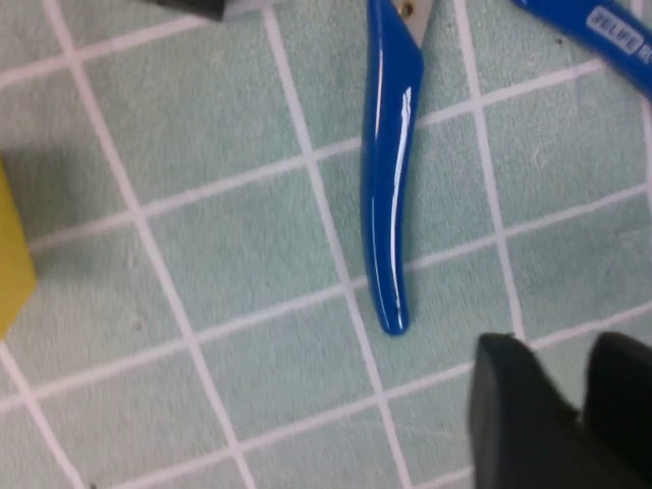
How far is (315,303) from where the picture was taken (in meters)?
0.182

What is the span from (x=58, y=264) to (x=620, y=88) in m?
0.162

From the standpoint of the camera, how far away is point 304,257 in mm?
177

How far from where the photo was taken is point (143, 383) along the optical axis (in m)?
0.182

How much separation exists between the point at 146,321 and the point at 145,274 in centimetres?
1.4

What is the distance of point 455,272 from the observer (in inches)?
7.34

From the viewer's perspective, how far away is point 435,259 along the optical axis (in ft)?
0.603

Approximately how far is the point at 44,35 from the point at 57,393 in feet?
0.319

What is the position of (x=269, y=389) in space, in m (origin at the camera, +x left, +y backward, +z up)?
(0.016, -0.189, -0.040)

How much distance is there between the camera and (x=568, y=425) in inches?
3.07

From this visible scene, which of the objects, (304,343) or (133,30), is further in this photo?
(304,343)

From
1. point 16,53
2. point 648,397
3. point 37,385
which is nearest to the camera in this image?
point 648,397

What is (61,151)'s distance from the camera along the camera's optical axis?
15.7 centimetres

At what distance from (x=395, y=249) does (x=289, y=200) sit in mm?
33

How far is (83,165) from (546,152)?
127 mm

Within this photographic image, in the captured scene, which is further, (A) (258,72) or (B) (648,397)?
(A) (258,72)

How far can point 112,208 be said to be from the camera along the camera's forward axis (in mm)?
164

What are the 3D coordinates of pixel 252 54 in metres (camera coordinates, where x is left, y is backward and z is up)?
(0.018, -0.157, 0.052)

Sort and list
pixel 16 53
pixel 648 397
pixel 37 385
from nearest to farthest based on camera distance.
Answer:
pixel 648 397, pixel 16 53, pixel 37 385

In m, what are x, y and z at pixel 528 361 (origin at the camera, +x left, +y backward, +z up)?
(-0.033, -0.099, -0.016)

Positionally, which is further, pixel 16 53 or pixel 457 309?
pixel 457 309

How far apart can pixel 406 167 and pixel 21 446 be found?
13.7 cm

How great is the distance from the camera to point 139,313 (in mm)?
174
